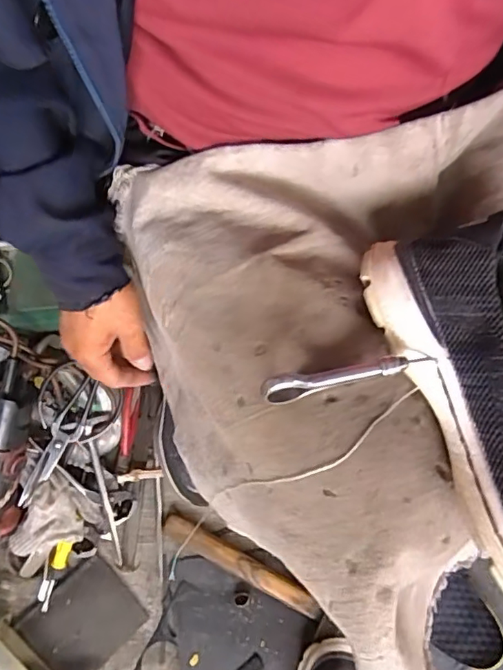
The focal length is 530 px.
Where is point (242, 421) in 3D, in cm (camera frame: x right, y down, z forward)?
(-0.6, 5.5, 33.6)

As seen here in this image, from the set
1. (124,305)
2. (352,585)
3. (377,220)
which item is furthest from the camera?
(124,305)

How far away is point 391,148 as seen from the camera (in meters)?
0.34

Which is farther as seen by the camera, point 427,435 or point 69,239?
point 69,239

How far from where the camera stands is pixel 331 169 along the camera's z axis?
35.8cm

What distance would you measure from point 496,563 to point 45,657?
2.012 ft

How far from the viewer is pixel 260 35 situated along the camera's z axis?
26.3cm

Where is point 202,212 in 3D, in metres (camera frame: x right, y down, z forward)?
(-0.035, -0.087, 0.376)

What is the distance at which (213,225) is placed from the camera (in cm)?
36.8

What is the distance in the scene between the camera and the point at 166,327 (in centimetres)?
39.5

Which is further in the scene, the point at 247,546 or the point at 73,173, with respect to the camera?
the point at 247,546

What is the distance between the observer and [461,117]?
0.33 m

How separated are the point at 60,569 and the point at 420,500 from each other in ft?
1.76

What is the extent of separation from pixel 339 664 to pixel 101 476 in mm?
351

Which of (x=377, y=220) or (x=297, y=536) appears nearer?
(x=297, y=536)

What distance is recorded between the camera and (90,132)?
0.40m

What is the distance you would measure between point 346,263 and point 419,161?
3.16 inches

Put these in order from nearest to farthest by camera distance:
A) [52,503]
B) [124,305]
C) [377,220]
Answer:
[377,220] → [124,305] → [52,503]

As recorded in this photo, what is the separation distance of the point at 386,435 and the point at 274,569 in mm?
429

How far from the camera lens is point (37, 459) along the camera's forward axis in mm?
660

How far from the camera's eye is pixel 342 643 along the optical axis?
0.59 m

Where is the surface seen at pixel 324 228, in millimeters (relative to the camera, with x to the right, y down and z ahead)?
(49, -72, 359)

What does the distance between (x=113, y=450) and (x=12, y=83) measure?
0.48m
